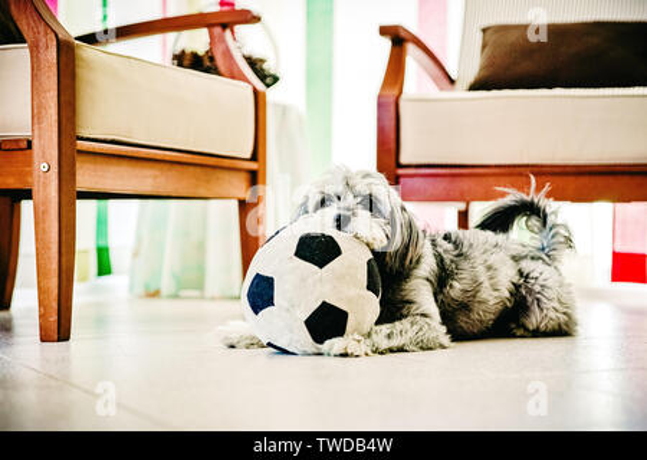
Query: What distance is there between the dog at (447,268) and the surface at (61,180)? I need it in metres.
Result: About 0.61m.
Query: the plush soccer ball at (311,288) further from lens than the dog at (447,268)
Result: no
Query: Which object lies further away from the lens, the surface at (226,104) or the surface at (260,319)?
Result: It's the surface at (226,104).
Query: Check whether the distance from the camera to the surface at (61,180) is below 1m.
Result: no
Query: the depth at the surface at (483,275)? I need it in metres.
Result: It's 1.58m away.
Query: Can you estimate how far the surface at (483,275) is from the plush soccer ball at (311,288)? I need it in metres.
Result: Estimated: 0.35m.
Query: Report the point-to-point distance between the surface at (226,104) and the surface at (260,319). I need it in metres.
Result: It comes to 0.54m.
